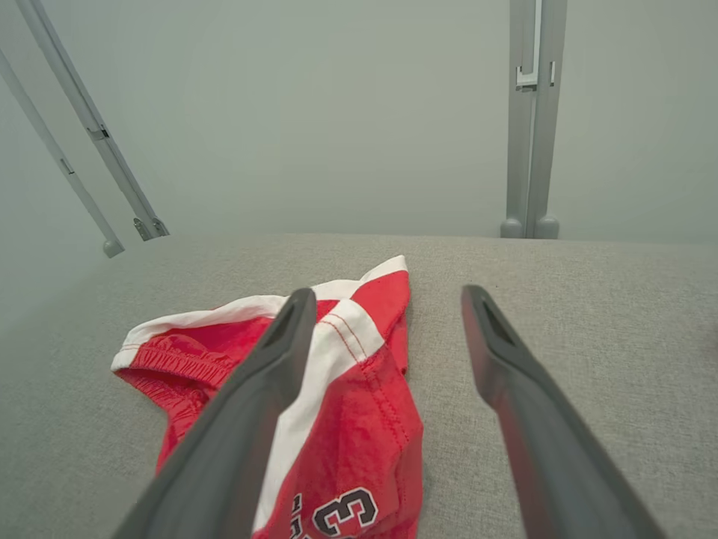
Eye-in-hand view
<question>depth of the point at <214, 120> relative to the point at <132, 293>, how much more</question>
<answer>Approx. 34.6 cm.</answer>
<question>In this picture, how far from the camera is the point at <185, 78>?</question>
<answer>Approx. 79.7 cm.</answer>
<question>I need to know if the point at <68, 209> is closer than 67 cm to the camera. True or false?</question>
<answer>False.</answer>
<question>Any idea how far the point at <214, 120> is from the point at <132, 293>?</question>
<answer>Approx. 50.5 cm.</answer>
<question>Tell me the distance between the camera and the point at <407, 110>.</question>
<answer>Approx. 66.3 cm.</answer>
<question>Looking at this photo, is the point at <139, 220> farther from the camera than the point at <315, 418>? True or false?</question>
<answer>True.</answer>
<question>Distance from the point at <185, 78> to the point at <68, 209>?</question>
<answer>Approx. 44.4 cm.</answer>
